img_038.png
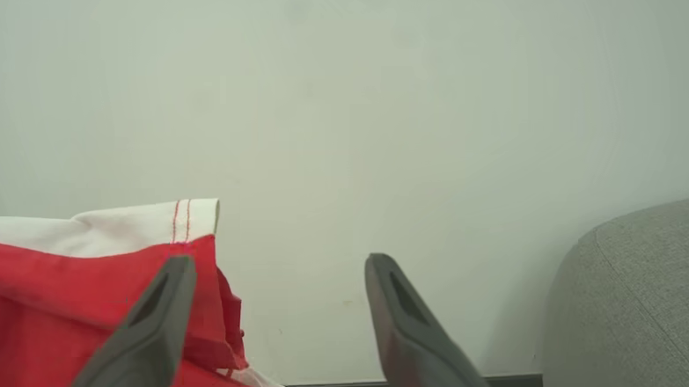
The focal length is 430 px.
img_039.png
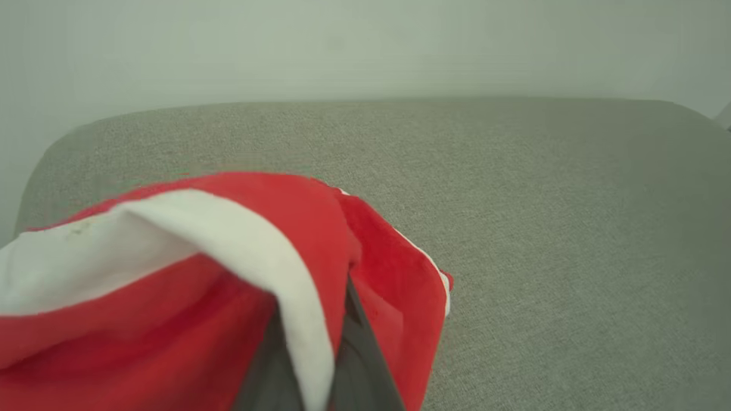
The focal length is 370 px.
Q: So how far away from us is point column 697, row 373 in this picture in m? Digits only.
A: 0.24
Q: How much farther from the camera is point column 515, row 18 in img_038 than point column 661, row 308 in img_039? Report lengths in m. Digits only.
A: 0.19
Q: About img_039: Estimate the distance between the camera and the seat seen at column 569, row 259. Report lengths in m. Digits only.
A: 0.28
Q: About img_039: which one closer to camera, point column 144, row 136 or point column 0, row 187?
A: point column 144, row 136
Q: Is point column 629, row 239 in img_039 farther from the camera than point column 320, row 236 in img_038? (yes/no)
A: no
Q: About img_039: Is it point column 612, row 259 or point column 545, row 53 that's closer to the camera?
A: point column 612, row 259
